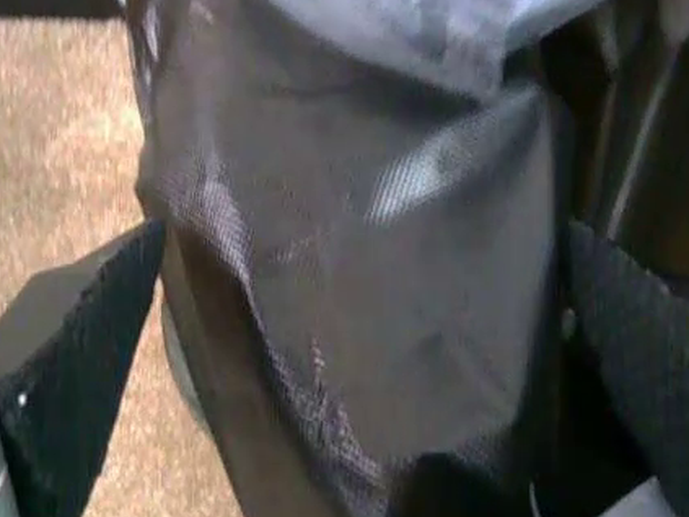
[request] Find the distance between the spot at pixel (30, 219) and the camera. In cm, please.
[reply] 38.6 cm
[request] how about the spot at pixel (57, 323), is it farther than 4 cm from the camera
[reply] Yes
[request] Is the spot at pixel (103, 343) nearer the camera than the spot at pixel (17, 198), or is it the reverse?
[reply] The spot at pixel (103, 343)
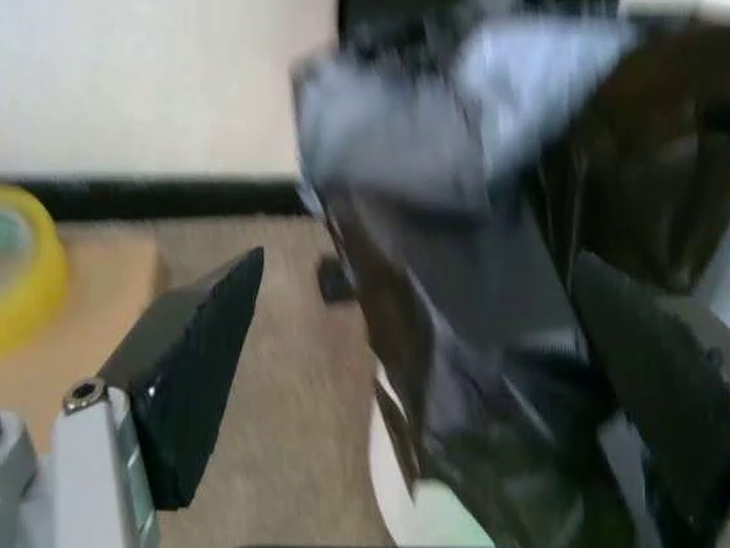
[request] Find the distance between the spot at pixel (682, 454) and the camera. In cm, please.
[reply] 8.3 cm
[request] how about the spot at pixel (220, 198), is it farther than 100 cm from the camera
[reply] No
[request] Is the spot at pixel (22, 101) nearer the camera than the spot at pixel (163, 201), or is it the reverse?
[reply] The spot at pixel (22, 101)
